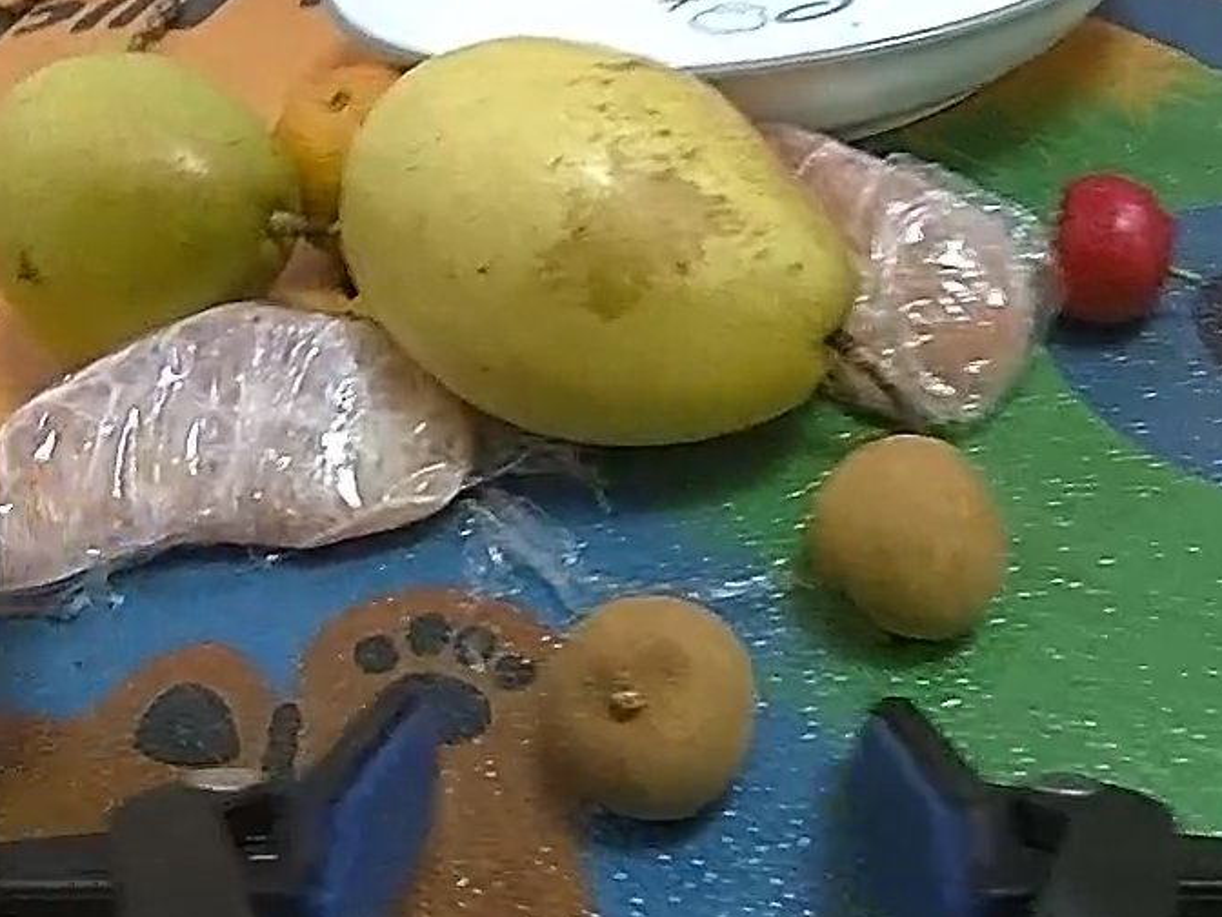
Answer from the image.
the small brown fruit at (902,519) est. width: 1.1 inches
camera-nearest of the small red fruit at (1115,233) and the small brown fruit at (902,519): the small brown fruit
